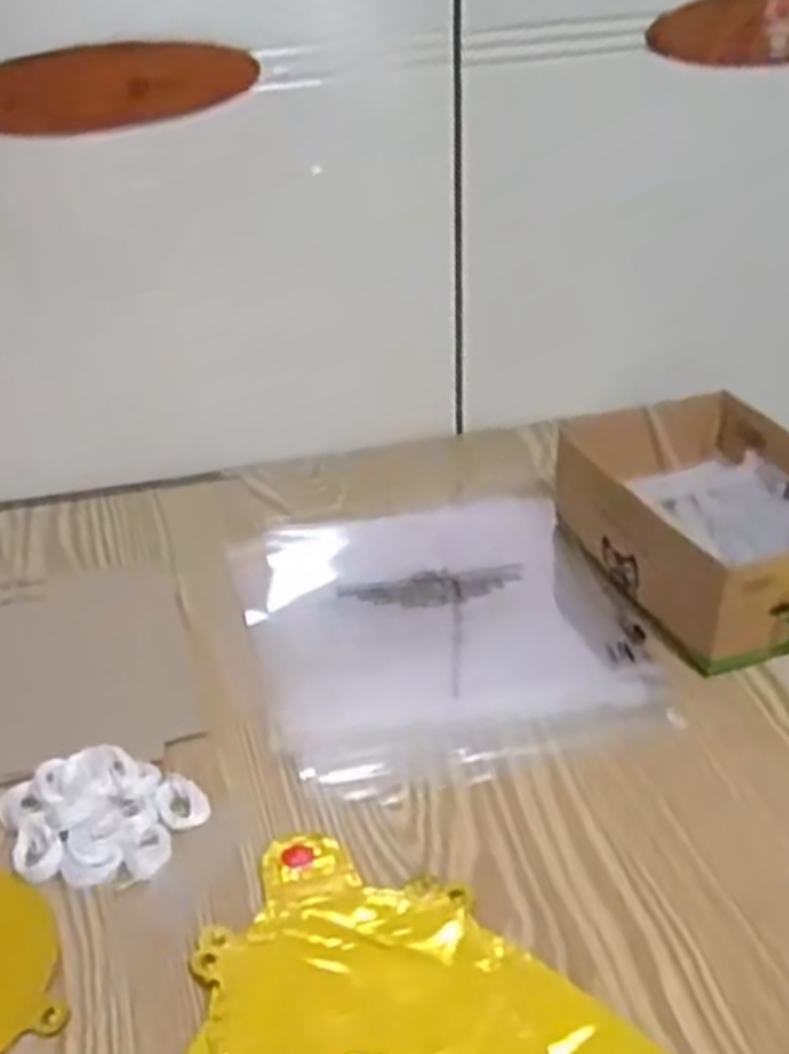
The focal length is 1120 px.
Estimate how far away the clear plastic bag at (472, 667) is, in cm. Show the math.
Edge pixels: (272, 730), (646, 631)
True span ≈ 21.8 cm
Span in pixels = √((646 − 272)² + (730 − 631)²) = 387 px
Distance from the camera = focal length × true span / span in pixels = 1120 × 21.8 / 387 = 63.1 cm
